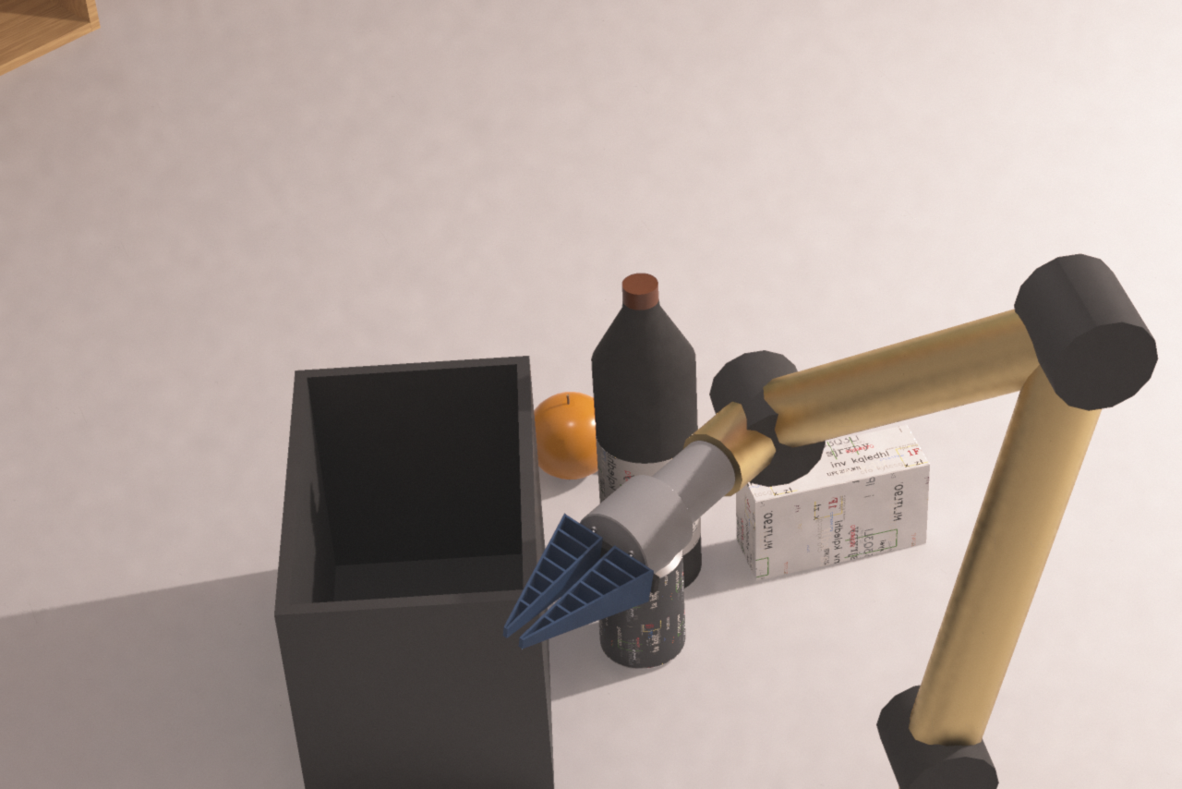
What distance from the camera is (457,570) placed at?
7.327ft

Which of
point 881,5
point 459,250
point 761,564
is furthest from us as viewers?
point 881,5

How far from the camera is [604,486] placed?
214.7 centimetres

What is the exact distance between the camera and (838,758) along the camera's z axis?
2038 mm

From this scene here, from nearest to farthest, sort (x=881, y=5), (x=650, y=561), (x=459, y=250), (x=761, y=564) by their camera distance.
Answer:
(x=650, y=561), (x=761, y=564), (x=459, y=250), (x=881, y=5)

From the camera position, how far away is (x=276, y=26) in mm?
3006

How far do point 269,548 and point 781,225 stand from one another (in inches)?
27.10

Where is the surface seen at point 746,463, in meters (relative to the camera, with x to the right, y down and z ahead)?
(0.115, 0.051, 1.835)

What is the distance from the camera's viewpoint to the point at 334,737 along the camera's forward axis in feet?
6.464

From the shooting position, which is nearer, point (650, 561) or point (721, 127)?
point (650, 561)

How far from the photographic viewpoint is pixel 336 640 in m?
1.904

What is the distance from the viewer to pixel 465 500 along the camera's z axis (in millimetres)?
2203

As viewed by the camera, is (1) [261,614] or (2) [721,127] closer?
(1) [261,614]

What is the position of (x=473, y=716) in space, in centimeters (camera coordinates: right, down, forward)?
(-9.3, 25.3, 196.1)

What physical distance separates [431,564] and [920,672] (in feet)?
1.474

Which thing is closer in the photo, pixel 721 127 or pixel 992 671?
pixel 992 671

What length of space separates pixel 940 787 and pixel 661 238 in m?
0.931

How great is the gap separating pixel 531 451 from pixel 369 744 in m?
0.268

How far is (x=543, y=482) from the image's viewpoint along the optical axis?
2326 mm

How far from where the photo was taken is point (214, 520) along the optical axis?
7.569 feet

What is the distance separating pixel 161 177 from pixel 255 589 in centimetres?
69.5

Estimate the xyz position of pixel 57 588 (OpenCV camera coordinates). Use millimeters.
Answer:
(-481, 174, 2246)

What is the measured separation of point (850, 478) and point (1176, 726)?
346mm
